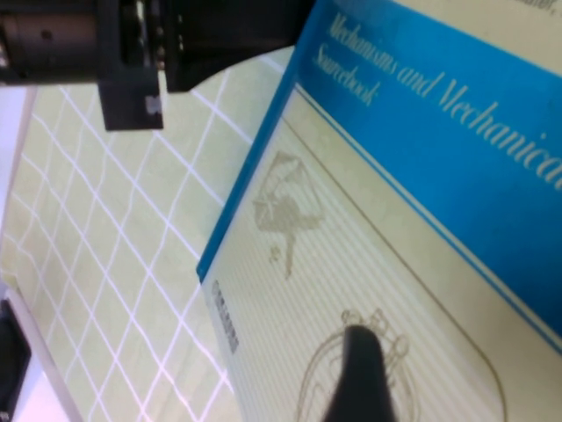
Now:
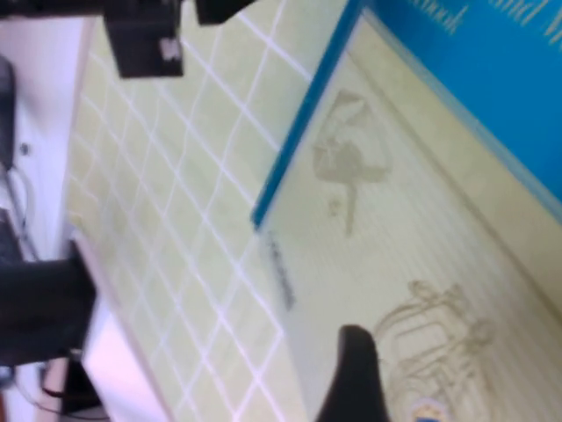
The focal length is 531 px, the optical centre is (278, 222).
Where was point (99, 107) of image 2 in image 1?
[42, 167]
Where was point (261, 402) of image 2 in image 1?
out of view
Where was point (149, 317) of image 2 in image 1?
[86, 375]
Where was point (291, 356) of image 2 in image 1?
[233, 400]
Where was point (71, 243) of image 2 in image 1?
[4, 303]
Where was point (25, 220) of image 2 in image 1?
out of view
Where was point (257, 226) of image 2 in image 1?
[203, 276]
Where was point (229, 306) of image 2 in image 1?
[171, 356]
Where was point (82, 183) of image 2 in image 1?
[18, 242]
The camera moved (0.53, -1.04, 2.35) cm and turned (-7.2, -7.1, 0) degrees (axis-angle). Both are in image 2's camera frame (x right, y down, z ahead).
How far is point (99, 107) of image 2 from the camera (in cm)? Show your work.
Match in image 1: (42, 167)
Lens distortion: small
With the camera's turn undone = (42, 167) rotated by (7.2, 7.1, 0) degrees = (113, 102)
Shift in x = 113 - 99 = 14 px
Pixels from centre = 113 - 278 = -165 px
Depth = (focal length × move right - pixels from centre × move ahead) / shift = (531 × 0.53 - (-165) × 2.35) / 14 = (281.43 - (-387.75)) / 14 = 669.18 / 14 = 47.8 cm
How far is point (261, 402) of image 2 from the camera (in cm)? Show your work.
Match in image 1: out of view, so can't triangulate
Estimated depth ≈ 30.4 cm
